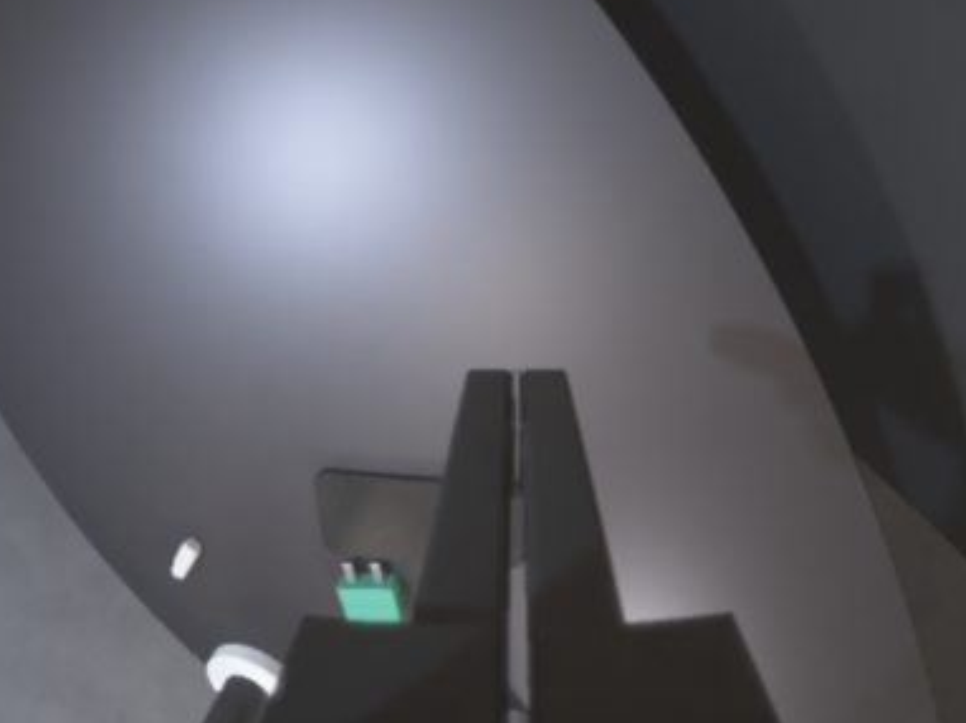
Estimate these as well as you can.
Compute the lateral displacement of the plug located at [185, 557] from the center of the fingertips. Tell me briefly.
Best guess: 27.5 centimeters left.
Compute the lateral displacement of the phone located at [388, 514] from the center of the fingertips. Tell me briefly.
Best guess: 9.1 centimeters left.
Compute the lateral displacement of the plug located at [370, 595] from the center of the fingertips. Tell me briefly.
Best guess: 11.0 centimeters left.
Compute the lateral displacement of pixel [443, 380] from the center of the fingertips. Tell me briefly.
Best guess: 4.6 centimeters left.
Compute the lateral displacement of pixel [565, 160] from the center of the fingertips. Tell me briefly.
Best guess: 2.9 centimeters right.
